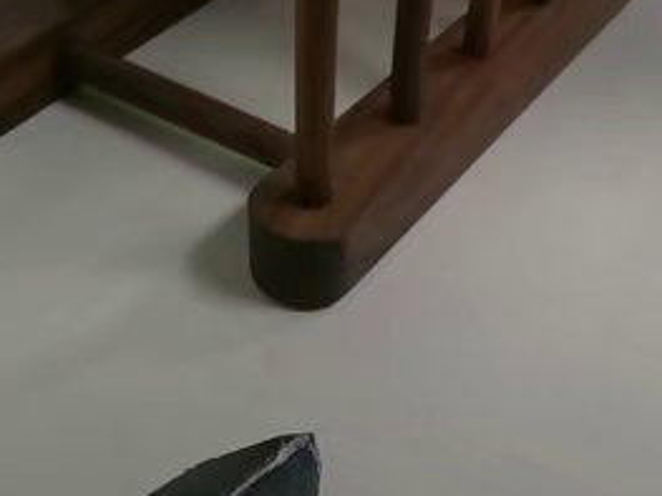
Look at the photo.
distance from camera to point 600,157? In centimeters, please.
26.3
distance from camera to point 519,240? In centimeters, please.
23.6
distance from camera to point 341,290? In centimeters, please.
21.7
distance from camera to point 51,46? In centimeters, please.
26.1
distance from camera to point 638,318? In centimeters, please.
21.6
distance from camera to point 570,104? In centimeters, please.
28.0
